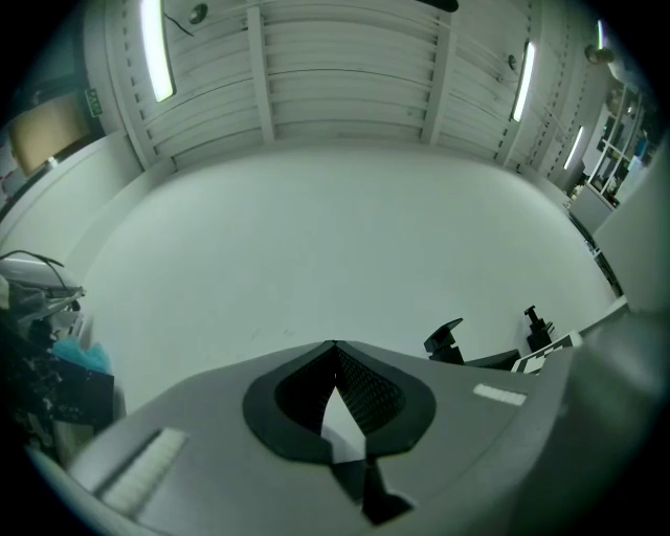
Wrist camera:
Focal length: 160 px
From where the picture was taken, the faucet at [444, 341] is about 22 centimetres away.
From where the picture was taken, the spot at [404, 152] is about 117 centimetres away.
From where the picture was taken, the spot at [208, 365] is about 25 centimetres away.
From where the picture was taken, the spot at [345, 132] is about 158 centimetres away.
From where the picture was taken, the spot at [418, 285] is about 36 centimetres away.
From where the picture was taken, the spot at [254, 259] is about 42 centimetres away.
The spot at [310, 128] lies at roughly 148 centimetres from the camera.
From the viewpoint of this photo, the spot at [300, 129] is 147 centimetres away.
